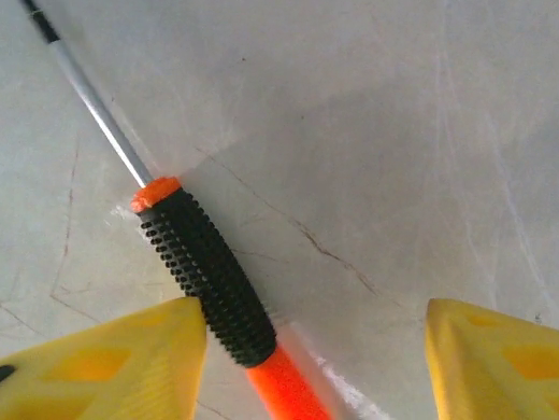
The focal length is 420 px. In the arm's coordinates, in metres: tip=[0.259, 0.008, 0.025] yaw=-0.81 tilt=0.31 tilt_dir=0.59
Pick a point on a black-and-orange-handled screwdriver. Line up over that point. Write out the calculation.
Black-and-orange-handled screwdriver: pixel (205, 275)
Spot straight below the gripper: (312, 300)
Gap right in the image ≈ -0.024 m
Gap up in the image ≈ 0.009 m
Image right, in the arm's axes = (cos(yaw), sin(yaw)) = (cos(-0.81), sin(-0.81)) = (0.689, -0.724)
Image up, in the arm's axes = (-sin(yaw), cos(yaw)) = (0.724, 0.689)
Move = gap right * image right + gap up * image up = -0.024 * (0.689, -0.724) + 0.009 * (0.724, 0.689) = (-0.010, 0.024) m
Target = tip + move = (0.259, 0.008) + (-0.010, 0.024) = (0.249, 0.032) m
Distance to move = sqrt((-0.010)^2 + 0.024^2) = 0.026 m
Lined up before moving (within 0.02 m)? 0.026 >= 0.02, so no
